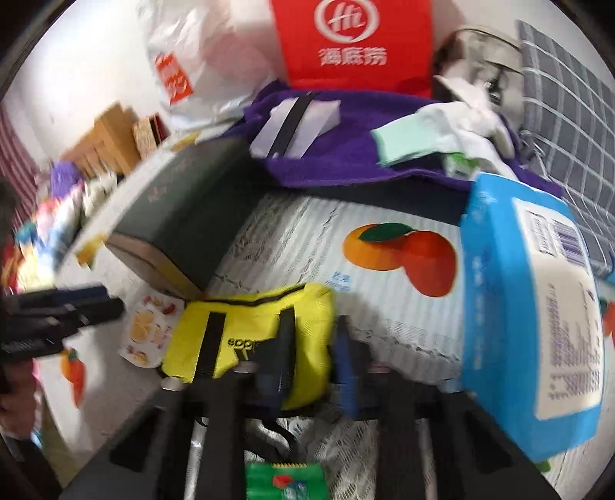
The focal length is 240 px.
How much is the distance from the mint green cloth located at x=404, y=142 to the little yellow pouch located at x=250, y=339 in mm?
~211 mm
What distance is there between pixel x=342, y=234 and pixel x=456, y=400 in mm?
~137 mm
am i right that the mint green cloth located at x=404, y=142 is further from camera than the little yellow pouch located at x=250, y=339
yes
